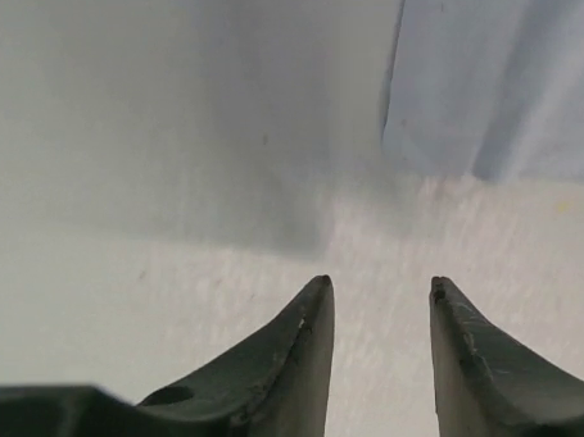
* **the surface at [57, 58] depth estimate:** 12.4 centimetres.
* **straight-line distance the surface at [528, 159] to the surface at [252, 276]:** 8.5 centimetres.
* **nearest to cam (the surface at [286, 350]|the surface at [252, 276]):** The surface at [286, 350].
